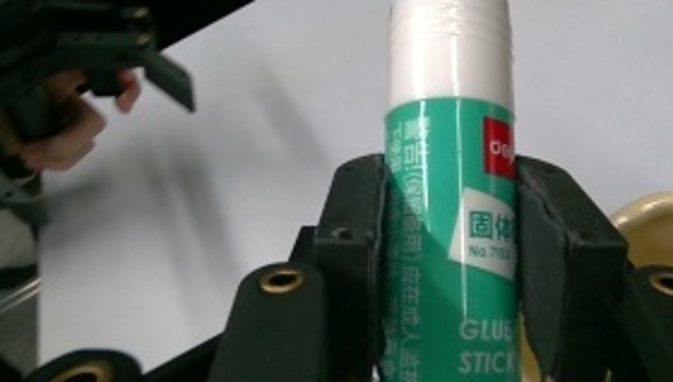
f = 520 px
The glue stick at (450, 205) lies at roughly 0.083 m from the camera.
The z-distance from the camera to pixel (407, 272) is 0.083 m.
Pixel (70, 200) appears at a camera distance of 0.451 m.
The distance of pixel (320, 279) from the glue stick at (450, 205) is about 0.027 m.
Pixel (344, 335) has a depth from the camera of 0.072 m.
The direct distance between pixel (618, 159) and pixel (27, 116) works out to 0.355 m.
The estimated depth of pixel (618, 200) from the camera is 0.265 m.
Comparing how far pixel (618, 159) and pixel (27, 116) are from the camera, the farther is pixel (27, 116).
